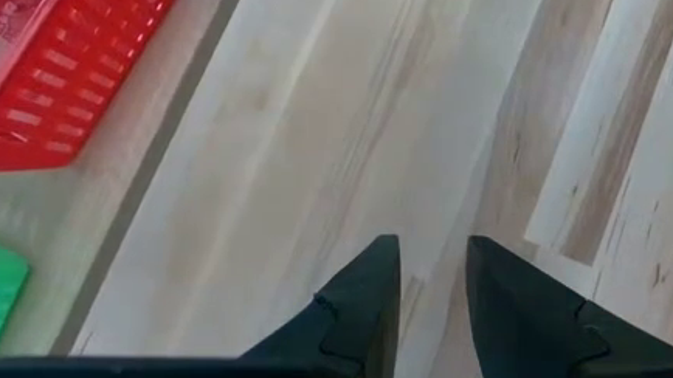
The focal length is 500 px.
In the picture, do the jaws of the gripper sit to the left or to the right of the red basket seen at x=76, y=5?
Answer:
right
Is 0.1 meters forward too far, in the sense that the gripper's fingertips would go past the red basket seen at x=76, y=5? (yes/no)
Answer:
yes
